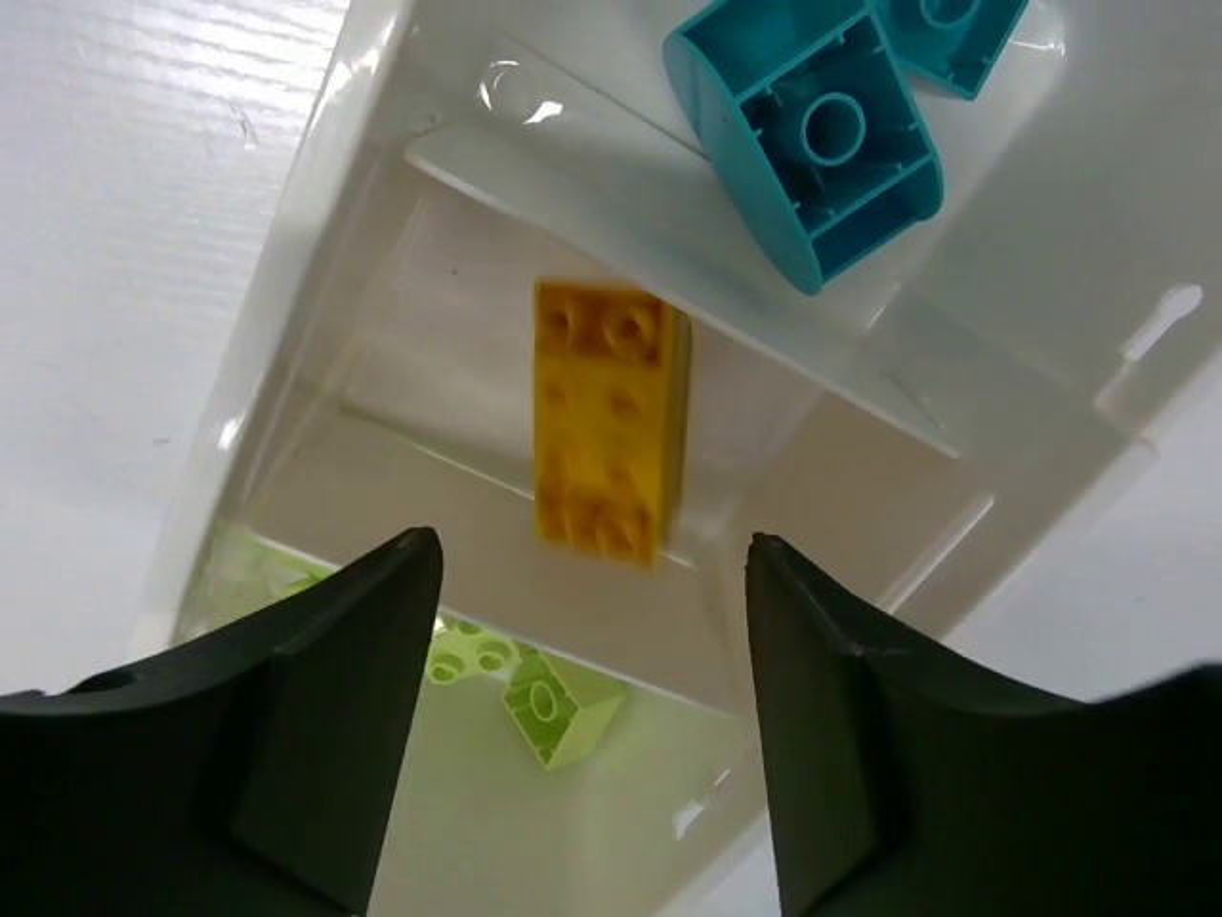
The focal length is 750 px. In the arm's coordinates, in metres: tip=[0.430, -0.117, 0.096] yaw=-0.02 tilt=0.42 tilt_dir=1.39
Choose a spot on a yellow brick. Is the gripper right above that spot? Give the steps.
Yellow brick: pixel (611, 423)
Going straight down, the gripper lands at: (576, 467)
Offset right in the picture ~ 0.009 m
Offset up in the picture ~ 0.011 m
Picture right, in the arm's axes = (cos(yaw), sin(yaw)) = (cos(-0.02), sin(-0.02)) = (1.000, -0.020)
Picture up, in the arm's axes = (-sin(yaw), cos(yaw)) = (0.020, 1.000)
Move = offset right * picture right + offset up * picture up = 0.009 * (1.000, -0.020) + 0.011 * (0.020, 1.000) = (0.009, 0.011) m
New position = tip + move = (0.430, -0.117) + (0.009, 0.011) = (0.439, -0.106) m
Length of the move = sqrt(0.009**2 + 0.011**2) = 0.014 m
Lined up (within 0.02 m)? 0.014 < 0.02, so yes
